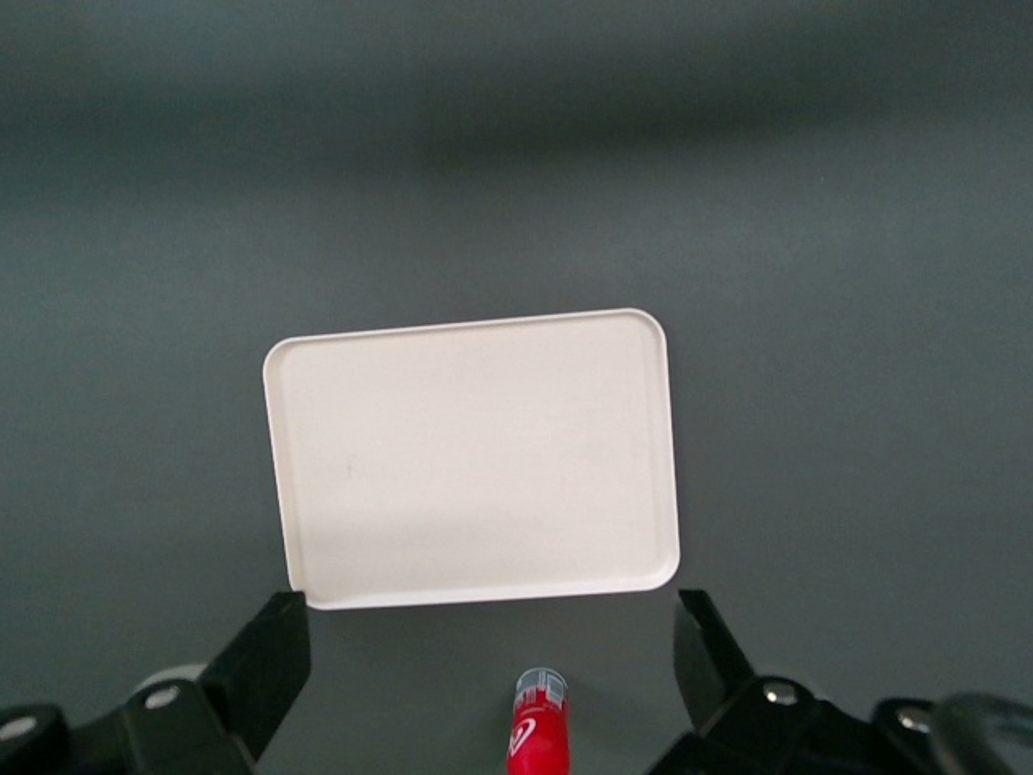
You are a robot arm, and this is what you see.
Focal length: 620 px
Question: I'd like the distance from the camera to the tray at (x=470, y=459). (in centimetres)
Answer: It's 59.9 centimetres away.

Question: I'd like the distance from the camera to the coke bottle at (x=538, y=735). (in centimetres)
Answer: It's 51.6 centimetres away.

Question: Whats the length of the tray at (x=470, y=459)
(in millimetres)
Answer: Maybe 386 millimetres.

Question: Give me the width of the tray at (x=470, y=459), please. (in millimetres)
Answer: It measures about 271 millimetres.

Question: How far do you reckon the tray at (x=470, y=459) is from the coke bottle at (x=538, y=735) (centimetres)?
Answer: roughly 24.5 centimetres

